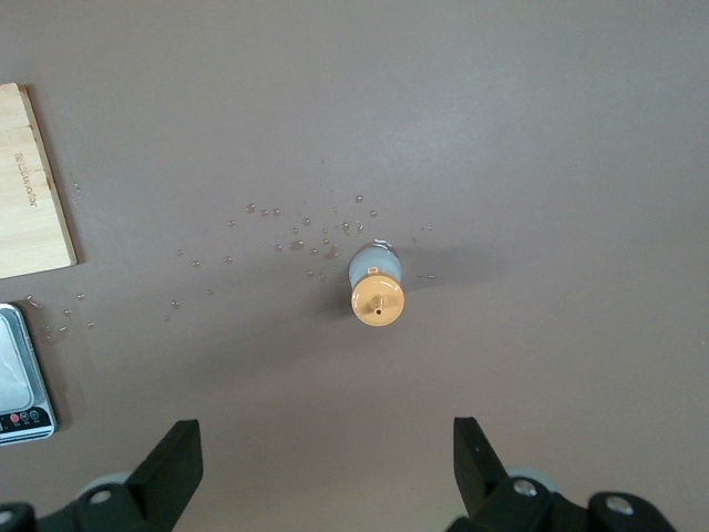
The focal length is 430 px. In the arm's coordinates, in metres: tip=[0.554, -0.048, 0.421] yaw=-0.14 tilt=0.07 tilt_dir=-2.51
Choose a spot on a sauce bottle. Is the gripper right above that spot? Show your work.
Sauce bottle: at (376, 290)
Going straight down, the gripper lands at: (357, 280)
Offset right in the image ≈ 0.018 m
Offset up in the image ≈ -0.008 m
Image right, in the arm's axes = (cos(yaw), sin(yaw)) = (cos(-0.14), sin(-0.14)) = (0.990, -0.140)
Image up, in the arm's axes = (-sin(yaw), cos(yaw)) = (0.140, 0.990)
Move = offset right × image right + offset up × image up = 0.018 × (0.990, -0.140) + (-0.008) × (0.140, 0.990) = (0.017, -0.010) m
New position = tip + move = (0.554, -0.048) + (0.017, -0.010) = (0.571, -0.058) m
Length of the move = √(0.017² + (-0.010)²) = 0.01972 m
Lined up (within 0.02 m)? 0.01972 < 0.02, so yes
